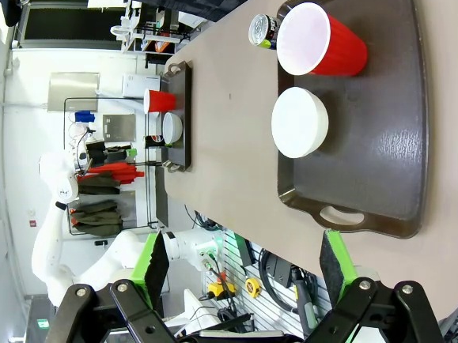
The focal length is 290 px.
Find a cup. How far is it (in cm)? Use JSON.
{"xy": [319, 40], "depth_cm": 32.5}
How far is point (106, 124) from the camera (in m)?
4.167
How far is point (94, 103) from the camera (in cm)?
408.3
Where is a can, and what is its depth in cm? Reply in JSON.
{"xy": [263, 30], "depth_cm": 47.1}
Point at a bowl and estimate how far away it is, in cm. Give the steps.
Location: (300, 122)
Opposite edges: (300, 88), (300, 157)
Apparent size = 157 - 88 = 69 px
Physical size ≈ 10.7 cm
Depth = focal length * physical size / apparent size = 290 * 10.7 / 69 = 45.0 cm
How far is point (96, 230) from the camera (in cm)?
387.0
